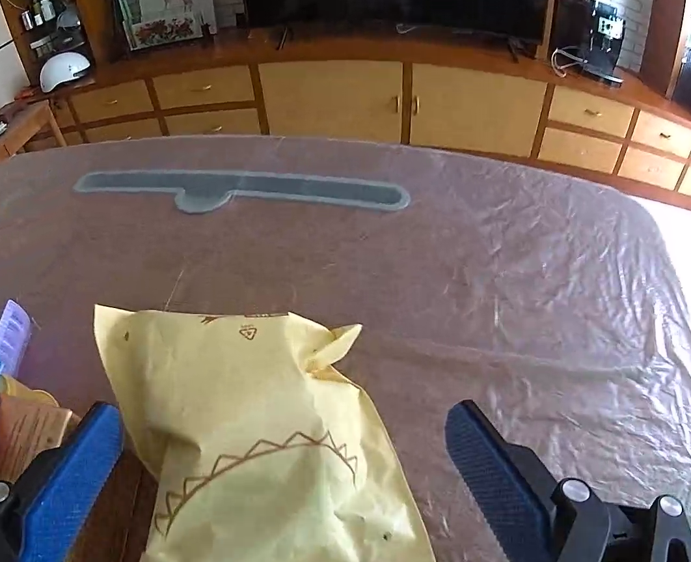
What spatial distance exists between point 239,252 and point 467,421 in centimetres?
15.4

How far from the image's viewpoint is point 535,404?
0.517 feet

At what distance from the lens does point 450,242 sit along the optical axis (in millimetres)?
220

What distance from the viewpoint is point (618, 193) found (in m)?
0.263

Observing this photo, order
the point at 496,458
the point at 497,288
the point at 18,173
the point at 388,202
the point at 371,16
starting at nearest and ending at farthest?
1. the point at 496,458
2. the point at 497,288
3. the point at 388,202
4. the point at 18,173
5. the point at 371,16

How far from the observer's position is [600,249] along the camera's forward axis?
22.2 centimetres

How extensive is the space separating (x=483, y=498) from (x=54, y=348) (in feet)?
0.678

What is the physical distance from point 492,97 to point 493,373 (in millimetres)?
1477

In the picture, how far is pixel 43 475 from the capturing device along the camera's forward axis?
0.202 feet

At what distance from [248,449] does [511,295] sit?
0.507 ft

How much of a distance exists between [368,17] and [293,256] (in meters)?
1.548

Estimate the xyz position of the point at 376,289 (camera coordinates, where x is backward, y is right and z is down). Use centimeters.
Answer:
(-19.8, 1.5, 0.4)

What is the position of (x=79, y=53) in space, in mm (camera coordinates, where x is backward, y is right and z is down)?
(-1425, -1247, -1160)

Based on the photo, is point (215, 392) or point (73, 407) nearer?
point (215, 392)

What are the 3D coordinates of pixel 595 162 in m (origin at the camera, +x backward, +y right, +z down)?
(-1.485, 1.128, -0.528)

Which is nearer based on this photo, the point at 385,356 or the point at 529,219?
the point at 385,356

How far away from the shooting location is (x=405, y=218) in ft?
0.761

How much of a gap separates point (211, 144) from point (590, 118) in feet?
5.371

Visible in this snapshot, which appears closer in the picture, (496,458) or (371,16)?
(496,458)

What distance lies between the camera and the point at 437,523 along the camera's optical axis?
0.414 feet

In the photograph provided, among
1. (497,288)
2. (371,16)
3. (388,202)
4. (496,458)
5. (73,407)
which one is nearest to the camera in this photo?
(496,458)

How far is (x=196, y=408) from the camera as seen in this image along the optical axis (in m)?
0.098

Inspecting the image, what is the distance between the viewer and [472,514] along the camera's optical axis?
0.420 feet
